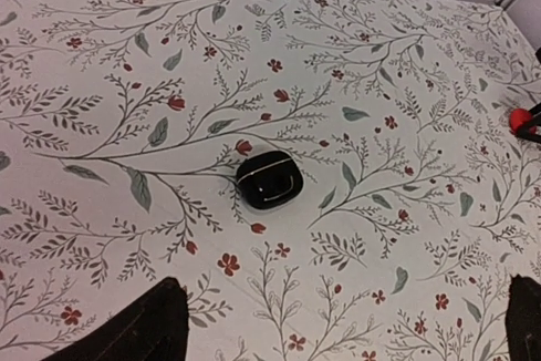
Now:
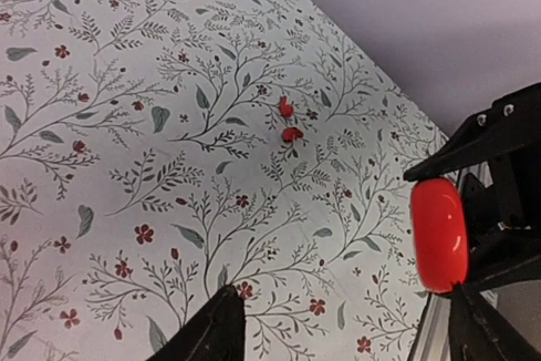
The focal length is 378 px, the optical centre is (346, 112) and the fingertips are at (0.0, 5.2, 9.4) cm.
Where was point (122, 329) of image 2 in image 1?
out of view
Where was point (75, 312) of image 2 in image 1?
[375, 354]
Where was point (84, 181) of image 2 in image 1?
[405, 246]
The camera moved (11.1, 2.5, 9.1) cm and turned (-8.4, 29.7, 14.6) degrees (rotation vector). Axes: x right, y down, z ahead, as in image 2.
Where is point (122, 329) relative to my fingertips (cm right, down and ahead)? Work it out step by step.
In image 1: out of view, so can't triangulate
Depth by eye ≈ 20.2 cm
Right of the camera ≈ -15.7 cm
Down from the camera ≈ 15.2 cm
Offset = (right, down, depth) - fingertips = (-15.7, 15.2, 20.2) - (0.0, 5.2, 9.4) = (-15.7, 10.0, 10.8) cm
Between the fingers? no
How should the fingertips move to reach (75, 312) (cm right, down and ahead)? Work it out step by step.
In image 1: (375, 354)
Lens distortion: too large to triangulate
Depth by eye ≈ 18.7 cm
Right of the camera ≈ -18.5 cm
Down from the camera ≈ 13.7 cm
Offset = (right, down, depth) - fingertips = (-18.5, 13.7, 18.7) - (0.0, 5.2, 9.4) = (-18.5, 8.5, 9.3) cm
Between the fingers? no
